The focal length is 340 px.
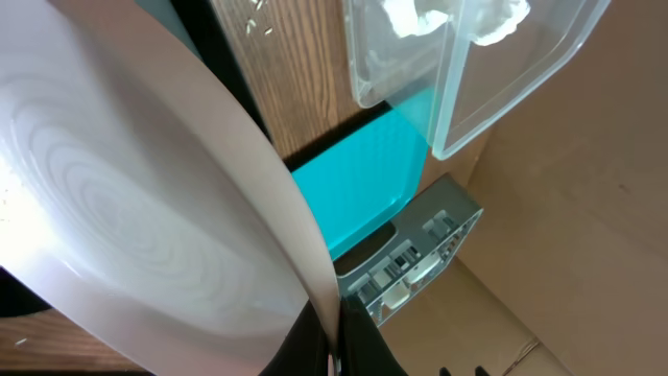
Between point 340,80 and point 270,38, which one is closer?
point 270,38

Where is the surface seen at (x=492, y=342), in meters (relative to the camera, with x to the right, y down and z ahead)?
(0.521, 0.509, 1.119)

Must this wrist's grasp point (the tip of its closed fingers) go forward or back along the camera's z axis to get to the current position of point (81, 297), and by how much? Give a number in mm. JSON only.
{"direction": "forward", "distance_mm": 57}

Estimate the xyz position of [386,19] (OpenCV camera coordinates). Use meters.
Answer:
(0.038, -0.125, 0.249)

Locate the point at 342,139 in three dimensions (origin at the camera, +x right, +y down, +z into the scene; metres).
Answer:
(0.008, -0.052, 0.357)

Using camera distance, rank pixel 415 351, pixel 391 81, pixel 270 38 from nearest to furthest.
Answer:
pixel 270 38, pixel 391 81, pixel 415 351

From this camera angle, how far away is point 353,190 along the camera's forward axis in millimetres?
466

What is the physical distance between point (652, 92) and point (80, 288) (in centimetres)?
61.4

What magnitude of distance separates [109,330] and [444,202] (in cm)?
60.7

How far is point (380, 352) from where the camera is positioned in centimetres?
6.2

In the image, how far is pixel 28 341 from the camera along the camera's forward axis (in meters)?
0.275

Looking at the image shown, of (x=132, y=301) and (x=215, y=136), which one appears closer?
(x=215, y=136)

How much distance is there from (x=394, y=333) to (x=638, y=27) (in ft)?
3.440

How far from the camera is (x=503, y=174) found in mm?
761

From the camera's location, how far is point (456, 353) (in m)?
1.121

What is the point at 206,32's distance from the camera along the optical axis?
7.61 inches

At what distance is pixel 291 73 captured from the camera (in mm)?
255

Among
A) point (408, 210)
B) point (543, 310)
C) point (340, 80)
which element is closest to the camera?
point (340, 80)

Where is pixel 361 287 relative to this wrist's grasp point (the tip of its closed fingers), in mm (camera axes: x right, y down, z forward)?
(50, 151, 540)

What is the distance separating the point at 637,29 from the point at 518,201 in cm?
43.0

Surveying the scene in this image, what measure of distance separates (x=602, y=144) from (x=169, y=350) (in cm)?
63.3

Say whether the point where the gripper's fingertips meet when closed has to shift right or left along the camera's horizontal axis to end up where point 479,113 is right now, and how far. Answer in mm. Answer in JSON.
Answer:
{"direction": "right", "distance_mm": 126}

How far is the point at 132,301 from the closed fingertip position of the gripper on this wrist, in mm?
119

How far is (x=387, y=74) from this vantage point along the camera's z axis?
313 millimetres

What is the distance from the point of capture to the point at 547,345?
1049 mm

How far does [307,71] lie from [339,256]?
1.344 ft

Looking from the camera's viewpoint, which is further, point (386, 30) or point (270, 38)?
point (386, 30)
